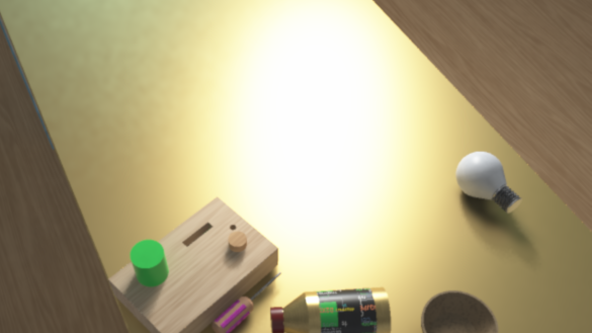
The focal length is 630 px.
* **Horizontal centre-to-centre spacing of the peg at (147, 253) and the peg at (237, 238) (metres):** 0.10
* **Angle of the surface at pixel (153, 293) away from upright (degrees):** 90
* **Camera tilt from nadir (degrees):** 40
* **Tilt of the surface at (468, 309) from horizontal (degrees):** 57
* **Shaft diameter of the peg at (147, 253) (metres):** 0.04
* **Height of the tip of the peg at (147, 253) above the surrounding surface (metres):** 0.04
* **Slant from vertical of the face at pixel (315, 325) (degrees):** 50
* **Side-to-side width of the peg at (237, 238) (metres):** 0.02
